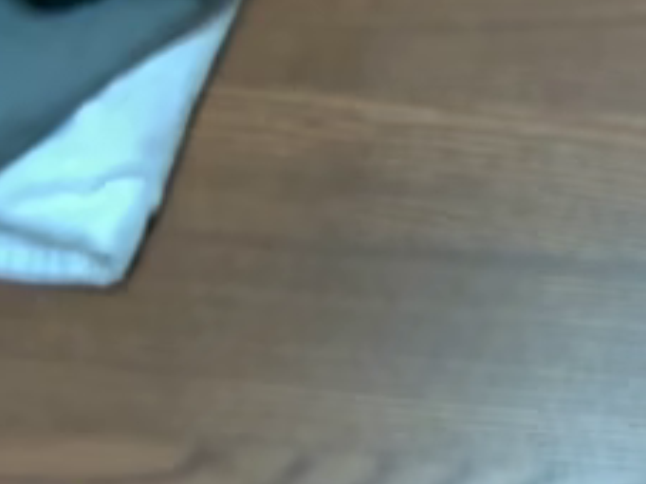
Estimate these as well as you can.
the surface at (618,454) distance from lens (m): 0.35
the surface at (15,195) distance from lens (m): 0.38
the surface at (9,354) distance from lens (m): 0.39
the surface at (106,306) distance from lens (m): 0.40
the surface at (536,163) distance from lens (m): 0.40
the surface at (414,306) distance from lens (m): 0.38
